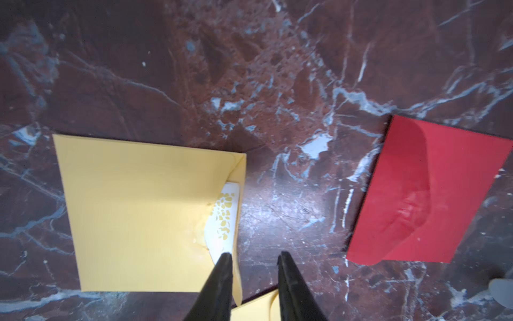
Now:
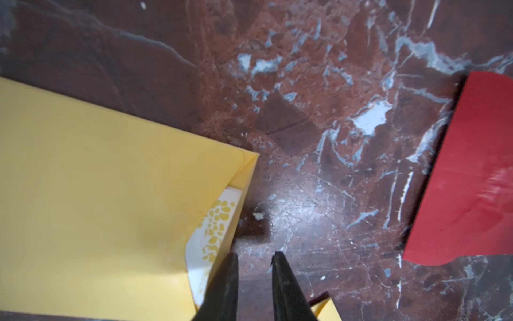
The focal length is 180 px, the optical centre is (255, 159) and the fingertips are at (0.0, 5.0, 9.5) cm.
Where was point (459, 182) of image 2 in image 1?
[386, 200]
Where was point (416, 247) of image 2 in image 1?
[355, 249]
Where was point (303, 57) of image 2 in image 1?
[260, 101]
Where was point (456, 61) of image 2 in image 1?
[384, 106]
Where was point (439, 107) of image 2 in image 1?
[372, 140]
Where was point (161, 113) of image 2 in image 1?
[154, 136]
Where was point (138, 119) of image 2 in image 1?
[143, 144]
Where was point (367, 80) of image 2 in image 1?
[311, 118]
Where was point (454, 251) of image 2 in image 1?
[381, 254]
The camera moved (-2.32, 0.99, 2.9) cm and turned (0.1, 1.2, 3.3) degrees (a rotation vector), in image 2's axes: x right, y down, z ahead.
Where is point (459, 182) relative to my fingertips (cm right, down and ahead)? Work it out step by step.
In image 1: (386, 200)
Lens distortion: small
Without the rotation = (386, 200) rotated by (-0.1, -1.2, -3.3) degrees = (382, 192)
Shift in x = 382 - 459 = -77 px
Pixels from centre = 382 - 255 = 127 px
Depth = (focal length * move right - pixels from centre * move ahead) / shift = (180 * (-2.32) - 127 * 2.9) / (-77) = (-417.6 - 368.3) / (-77) = -785.9 / (-77) = 10.2 cm
Right of the camera = (x - centre x) * depth / focal length = (459 - 255) * 10.2 / 180 = 11.6 cm
Down from the camera = (y - centre y) * depth / focal length = (182 - 159) * 10.2 / 180 = 1.3 cm
From the fingertips = (right, down, depth) - fingertips = (11.6, 1.3, 10.2) - (0.0, 5.0, 9.5) = (11.6, -3.7, 0.7) cm
Between the fingers? no
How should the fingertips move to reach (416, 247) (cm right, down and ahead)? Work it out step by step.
In image 1: (355, 249)
Lens distortion: small
Without the rotation = (355, 249) rotated by (-0.1, -1.2, -3.3) degrees = (355, 243)
Shift in x = 355 - 416 = -61 px
Pixels from centre = 355 - 255 = 100 px
Depth = (focal length * move right - pixels from centre * move ahead) / shift = (180 * (-2.32) - 100 * 2.9) / (-61) = (-417.6 - 290) / (-61) = -707.6 / (-61) = 11.6 cm
Right of the camera ≈ 10.4 cm
Down from the camera ≈ 5.3 cm
From the fingertips = (right, down, depth) - fingertips = (10.4, 5.3, 11.6) - (0.0, 5.0, 9.5) = (10.4, 0.3, 2.1) cm
Between the fingers? no
